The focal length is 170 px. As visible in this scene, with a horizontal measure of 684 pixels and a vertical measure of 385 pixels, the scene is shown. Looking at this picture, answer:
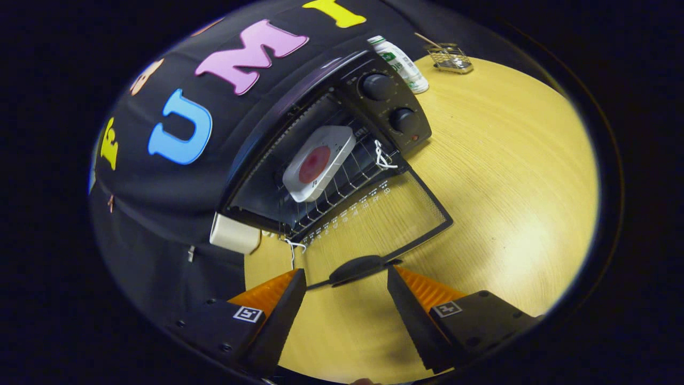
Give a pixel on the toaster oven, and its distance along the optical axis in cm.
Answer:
(299, 155), 31.4 cm

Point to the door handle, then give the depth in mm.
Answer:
[357,269], 215 mm

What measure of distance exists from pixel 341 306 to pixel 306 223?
17.4 cm

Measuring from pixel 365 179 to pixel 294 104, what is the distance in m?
0.146

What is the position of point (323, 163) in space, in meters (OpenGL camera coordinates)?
(-0.036, 0.063, -0.260)

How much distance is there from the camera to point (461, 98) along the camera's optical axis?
0.233 m

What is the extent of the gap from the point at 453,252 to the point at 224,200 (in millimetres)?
318

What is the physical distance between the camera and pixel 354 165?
0.253 m

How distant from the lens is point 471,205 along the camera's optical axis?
0.179 meters

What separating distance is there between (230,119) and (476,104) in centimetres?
71.7

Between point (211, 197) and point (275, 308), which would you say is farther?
point (211, 197)

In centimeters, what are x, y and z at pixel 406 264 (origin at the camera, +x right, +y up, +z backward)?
(7.9, -9.9, -20.7)

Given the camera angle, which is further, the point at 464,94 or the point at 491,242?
the point at 464,94

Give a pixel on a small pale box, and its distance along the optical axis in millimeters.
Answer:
(233,233), 421 millimeters

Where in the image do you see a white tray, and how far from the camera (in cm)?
(319, 163), 26.7 cm

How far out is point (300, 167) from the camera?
11.80 inches

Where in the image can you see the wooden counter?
(507, 176)

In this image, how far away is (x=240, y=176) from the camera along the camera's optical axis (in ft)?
0.626

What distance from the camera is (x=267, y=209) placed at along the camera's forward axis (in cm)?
30.2

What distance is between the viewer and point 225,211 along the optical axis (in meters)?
0.226

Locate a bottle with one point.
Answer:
(401, 64)

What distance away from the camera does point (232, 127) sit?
0.485 m

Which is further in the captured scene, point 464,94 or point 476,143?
point 464,94
